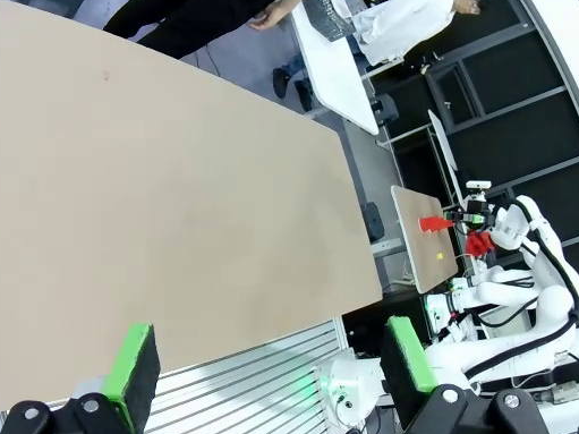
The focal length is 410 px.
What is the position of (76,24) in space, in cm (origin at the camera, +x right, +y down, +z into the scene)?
(-36.2, -33.2, 58.6)

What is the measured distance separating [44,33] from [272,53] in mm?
2986

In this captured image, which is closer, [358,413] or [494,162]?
[358,413]

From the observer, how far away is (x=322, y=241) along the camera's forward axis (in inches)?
41.81

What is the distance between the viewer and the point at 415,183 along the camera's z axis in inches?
210.09

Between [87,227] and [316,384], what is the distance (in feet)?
2.66

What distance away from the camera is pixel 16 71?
0.47m

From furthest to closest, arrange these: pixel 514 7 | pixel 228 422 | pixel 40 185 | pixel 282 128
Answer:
1. pixel 514 7
2. pixel 282 128
3. pixel 228 422
4. pixel 40 185

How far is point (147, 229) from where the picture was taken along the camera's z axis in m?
0.61

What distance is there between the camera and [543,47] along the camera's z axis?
157.85 inches

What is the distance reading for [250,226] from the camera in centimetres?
83.0

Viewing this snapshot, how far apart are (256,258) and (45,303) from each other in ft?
1.47

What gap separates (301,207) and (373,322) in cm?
151.2

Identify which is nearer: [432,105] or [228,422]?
[228,422]

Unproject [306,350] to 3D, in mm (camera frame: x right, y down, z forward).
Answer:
(49, 368, 1094)

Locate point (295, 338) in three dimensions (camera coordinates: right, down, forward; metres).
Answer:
(0.017, 0.324, 1.068)

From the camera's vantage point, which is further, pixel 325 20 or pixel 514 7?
pixel 514 7

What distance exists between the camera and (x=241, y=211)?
822 mm

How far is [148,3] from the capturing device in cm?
134.4

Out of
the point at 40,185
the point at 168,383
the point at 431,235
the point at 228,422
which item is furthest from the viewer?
the point at 431,235

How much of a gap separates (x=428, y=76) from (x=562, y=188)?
225.0cm

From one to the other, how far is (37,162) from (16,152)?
34mm

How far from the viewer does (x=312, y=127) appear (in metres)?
1.25
